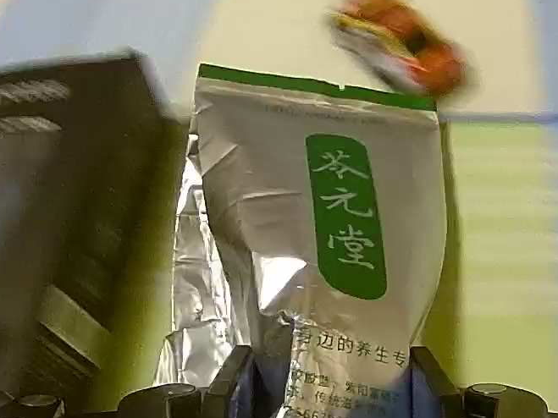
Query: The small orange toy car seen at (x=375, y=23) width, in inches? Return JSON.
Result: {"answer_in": 1.1}
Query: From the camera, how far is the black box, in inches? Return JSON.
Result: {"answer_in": 7.0}
